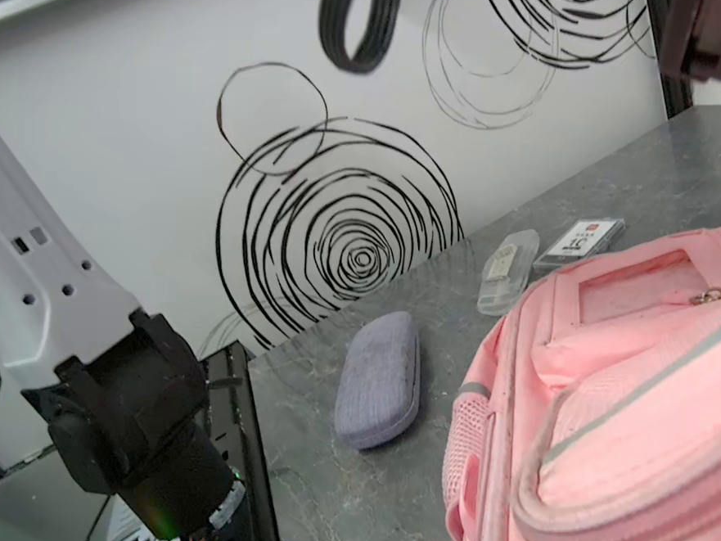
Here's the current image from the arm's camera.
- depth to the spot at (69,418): 354 millimeters
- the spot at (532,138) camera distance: 770 millimeters
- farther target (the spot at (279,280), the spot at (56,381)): the spot at (279,280)
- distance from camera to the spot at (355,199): 732 millimeters
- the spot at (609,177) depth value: 658 millimeters
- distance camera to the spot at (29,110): 639 millimeters
